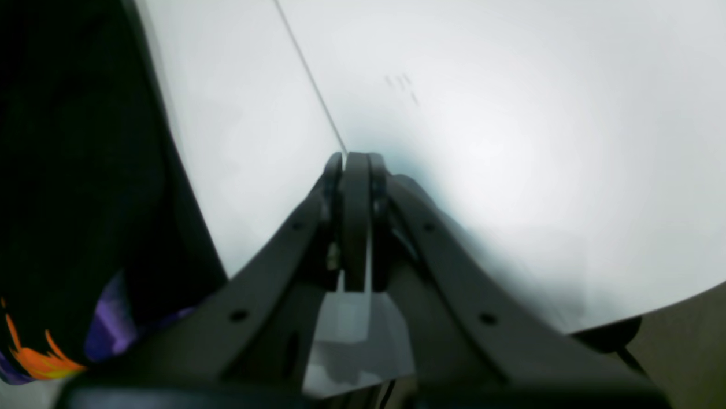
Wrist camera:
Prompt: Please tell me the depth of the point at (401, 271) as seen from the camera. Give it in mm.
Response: 86

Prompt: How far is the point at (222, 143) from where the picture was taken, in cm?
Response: 16.1

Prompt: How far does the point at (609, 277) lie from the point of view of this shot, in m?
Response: 0.127

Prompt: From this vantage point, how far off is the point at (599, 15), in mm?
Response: 113

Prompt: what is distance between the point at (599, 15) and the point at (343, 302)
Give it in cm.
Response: 15.7

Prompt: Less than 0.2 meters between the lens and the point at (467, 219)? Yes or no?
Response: yes

